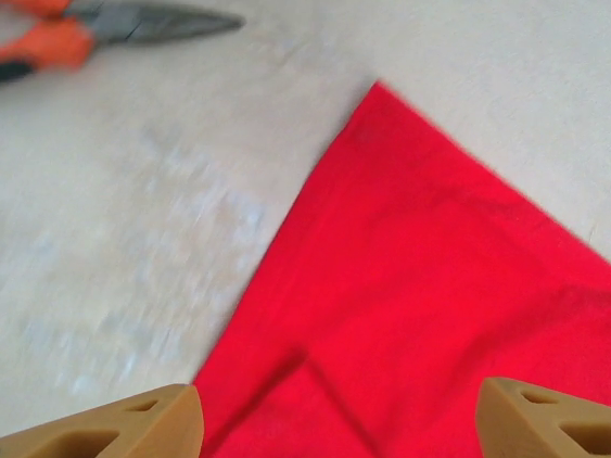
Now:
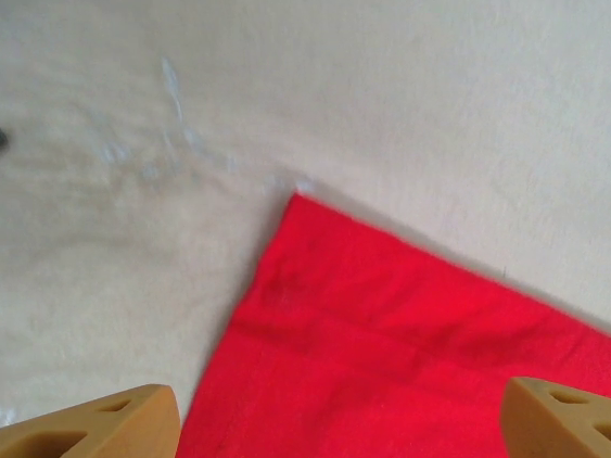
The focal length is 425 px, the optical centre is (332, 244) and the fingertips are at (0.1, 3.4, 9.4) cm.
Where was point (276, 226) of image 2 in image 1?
[359, 102]
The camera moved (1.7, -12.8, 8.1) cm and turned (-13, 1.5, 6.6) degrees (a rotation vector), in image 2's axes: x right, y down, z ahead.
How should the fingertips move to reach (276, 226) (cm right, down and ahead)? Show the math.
Same point in image 1: (359, 102)
Lens distortion: small
Corrected for the turn = (359, 102) rotated by (13, -1.5, -6.6) degrees = (326, -18)
Parallax in y = -18 − 226 = -244 px
Pixels from centre = -18 − 244 = -262 px
Depth = (focal length × move down − pixels from centre × move ahead) ÷ parallax = (425 × (-12.8) − (-262) × 8.1) ÷ (-244) = (-5440 − (-2122.2)) ÷ (-244) = -3317.8 ÷ (-244) = 13.6 cm
Right of the camera = (x − centre x) × depth ÷ focal length = (276 − 332) × 13.6 ÷ 425 = -1.8 cm
Down from the camera = (y − centre y) × depth ÷ focal length = (226 − 244) × 13.6 ÷ 425 = -0.6 cm
Offset = (right, down, depth) − fingertips = (-1.8, -0.6, 13.6) − (0.1, 3.4, 9.4) = (-1.9, -4.0, 4.2) cm
Between the fingers? no
